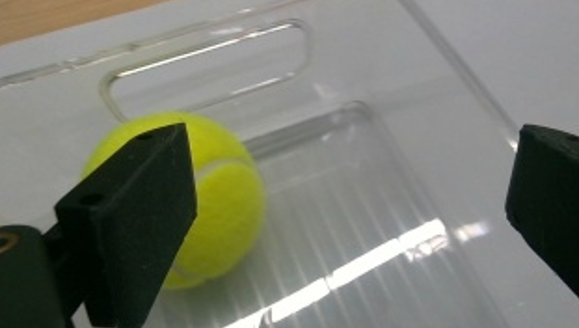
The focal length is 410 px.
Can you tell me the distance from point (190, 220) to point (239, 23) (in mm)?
193

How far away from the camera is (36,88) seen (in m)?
0.196

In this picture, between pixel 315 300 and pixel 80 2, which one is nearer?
pixel 315 300

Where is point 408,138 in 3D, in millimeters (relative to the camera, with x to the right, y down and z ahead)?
(63, -13, 210)

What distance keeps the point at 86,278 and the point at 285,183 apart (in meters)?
0.132

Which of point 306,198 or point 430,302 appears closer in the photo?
point 430,302

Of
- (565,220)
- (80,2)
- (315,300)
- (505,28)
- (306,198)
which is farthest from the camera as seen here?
(80,2)

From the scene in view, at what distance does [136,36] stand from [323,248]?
7.24 inches

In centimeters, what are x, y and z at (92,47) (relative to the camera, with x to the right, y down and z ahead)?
(-12.1, -7.2, 26.5)

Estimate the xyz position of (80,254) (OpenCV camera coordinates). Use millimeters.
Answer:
(-35, 15, 71)

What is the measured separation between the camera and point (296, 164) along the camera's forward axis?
206 mm

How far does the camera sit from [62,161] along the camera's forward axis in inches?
8.35

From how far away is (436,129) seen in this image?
0.694 feet

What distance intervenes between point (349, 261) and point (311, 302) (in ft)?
0.080

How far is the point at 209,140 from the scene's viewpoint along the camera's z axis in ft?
0.501

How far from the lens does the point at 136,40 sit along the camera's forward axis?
26.5cm

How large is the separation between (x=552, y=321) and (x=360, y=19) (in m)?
0.200

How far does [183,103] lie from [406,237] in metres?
0.140

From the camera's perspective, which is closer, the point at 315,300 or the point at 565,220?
the point at 565,220

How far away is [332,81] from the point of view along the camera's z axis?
0.234 m

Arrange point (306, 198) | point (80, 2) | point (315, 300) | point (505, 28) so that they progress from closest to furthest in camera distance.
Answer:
point (315, 300) → point (306, 198) → point (505, 28) → point (80, 2)

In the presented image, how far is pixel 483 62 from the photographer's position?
9.26 inches

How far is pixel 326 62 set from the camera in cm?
24.2
